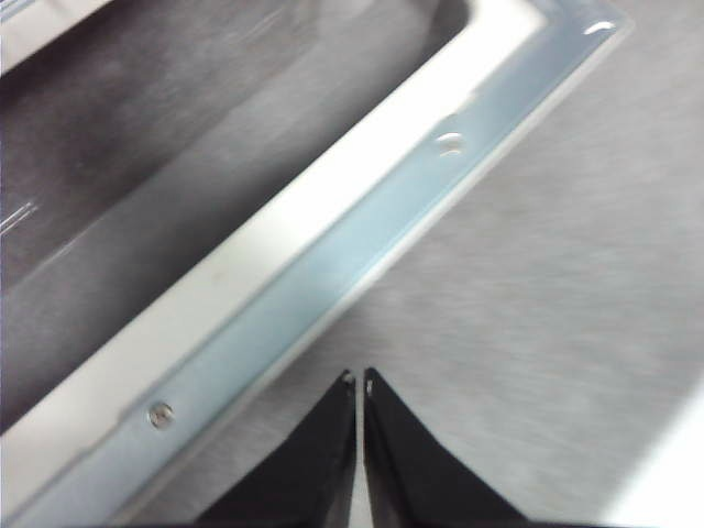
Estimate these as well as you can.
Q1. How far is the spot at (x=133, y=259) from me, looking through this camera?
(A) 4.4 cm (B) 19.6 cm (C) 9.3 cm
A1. (B)

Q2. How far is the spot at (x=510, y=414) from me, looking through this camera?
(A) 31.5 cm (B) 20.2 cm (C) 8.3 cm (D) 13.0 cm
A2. (B)

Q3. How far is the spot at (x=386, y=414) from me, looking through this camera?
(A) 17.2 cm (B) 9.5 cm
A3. (B)

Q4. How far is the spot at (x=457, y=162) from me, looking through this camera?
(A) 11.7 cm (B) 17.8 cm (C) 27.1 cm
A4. (B)

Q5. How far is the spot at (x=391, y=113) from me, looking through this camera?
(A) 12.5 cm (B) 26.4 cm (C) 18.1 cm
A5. (C)

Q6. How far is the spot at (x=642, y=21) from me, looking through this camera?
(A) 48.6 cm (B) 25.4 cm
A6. (B)

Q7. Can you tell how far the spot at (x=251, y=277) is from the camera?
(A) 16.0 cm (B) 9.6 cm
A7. (A)

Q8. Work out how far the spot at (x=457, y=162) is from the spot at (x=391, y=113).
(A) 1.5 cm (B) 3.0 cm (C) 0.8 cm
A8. (B)

